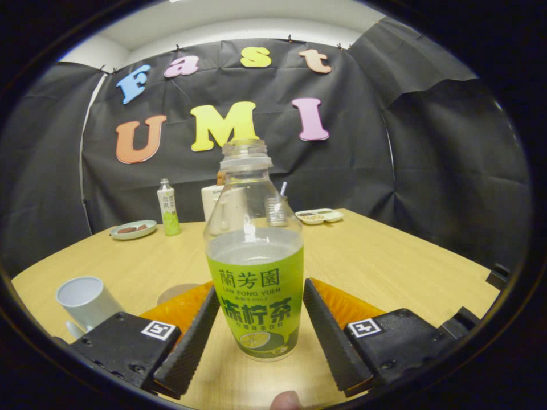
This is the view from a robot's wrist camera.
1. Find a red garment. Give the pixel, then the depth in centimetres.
not in frame
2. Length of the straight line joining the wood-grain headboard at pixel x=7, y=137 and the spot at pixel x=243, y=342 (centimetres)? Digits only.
not in the image
3. What distance is the spot at pixel x=222, y=85 from the camera at (centimetres)? Digits only.
72.8
4. What's the camera depth reading for the counter at pixel x=394, y=268 (centimetres)? Digits only.
24.7
